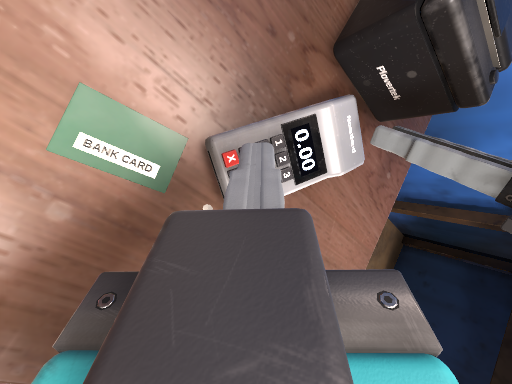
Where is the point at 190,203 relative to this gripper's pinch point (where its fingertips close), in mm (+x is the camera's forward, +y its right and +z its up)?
(61, -63, -37)

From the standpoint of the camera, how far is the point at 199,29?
215 millimetres

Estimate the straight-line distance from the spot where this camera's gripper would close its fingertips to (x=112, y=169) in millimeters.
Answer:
117

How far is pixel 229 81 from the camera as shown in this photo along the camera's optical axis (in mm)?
235

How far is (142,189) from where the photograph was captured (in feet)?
0.67

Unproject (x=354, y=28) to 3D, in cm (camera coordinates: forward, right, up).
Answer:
(27.4, 11.2, 18.6)

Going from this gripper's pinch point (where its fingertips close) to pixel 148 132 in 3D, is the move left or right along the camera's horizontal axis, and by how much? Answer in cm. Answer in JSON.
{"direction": "left", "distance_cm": 9.1}

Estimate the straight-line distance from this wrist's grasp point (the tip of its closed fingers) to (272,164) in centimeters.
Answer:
3.4

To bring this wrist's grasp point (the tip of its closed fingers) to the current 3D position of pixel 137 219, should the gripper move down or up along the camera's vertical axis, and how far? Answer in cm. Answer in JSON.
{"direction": "down", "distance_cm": 5.0}

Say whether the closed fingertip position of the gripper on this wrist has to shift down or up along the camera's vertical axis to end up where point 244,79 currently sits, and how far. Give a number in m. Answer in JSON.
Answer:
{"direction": "up", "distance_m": 0.087}

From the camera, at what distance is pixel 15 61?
156 mm

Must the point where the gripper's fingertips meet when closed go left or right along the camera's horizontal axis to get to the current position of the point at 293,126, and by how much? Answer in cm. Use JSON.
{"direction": "right", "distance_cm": 3.6}

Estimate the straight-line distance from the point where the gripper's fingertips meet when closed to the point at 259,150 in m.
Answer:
0.02

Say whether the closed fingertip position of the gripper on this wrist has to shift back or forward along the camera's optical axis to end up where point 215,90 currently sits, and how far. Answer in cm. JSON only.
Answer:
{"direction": "forward", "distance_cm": 6.2}

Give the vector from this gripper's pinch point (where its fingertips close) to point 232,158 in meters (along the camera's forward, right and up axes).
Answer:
(0.050, -0.022, 0.004)

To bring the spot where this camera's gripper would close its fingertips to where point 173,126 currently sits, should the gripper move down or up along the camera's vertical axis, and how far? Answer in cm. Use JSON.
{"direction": "up", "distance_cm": 3.1}

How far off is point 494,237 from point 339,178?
1.18 metres

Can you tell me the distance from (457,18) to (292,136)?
0.17m

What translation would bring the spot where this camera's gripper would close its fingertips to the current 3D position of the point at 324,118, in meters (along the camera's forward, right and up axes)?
(0.077, 0.068, 0.048)

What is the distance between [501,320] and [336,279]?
156.0cm
